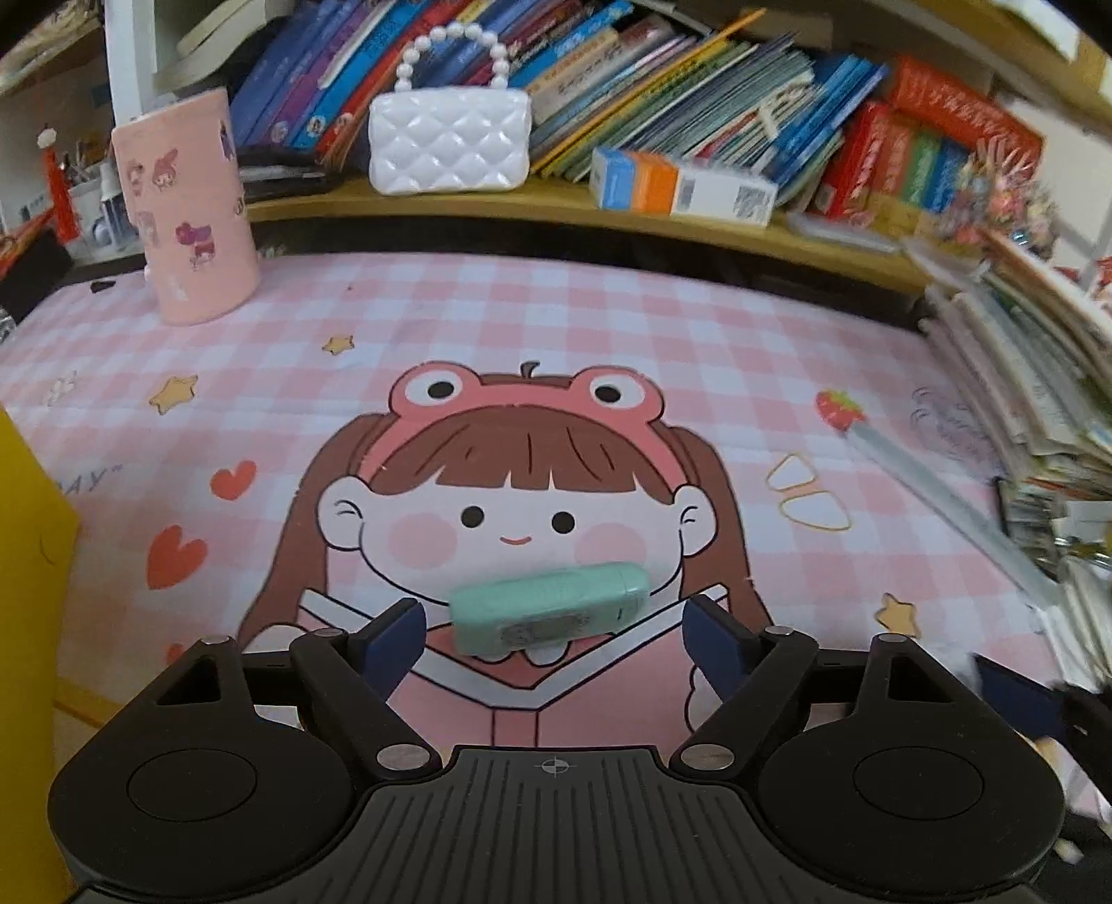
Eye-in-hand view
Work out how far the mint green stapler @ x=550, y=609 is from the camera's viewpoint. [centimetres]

~16.3 centimeters

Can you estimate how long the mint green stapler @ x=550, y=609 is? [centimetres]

~6.7 centimeters

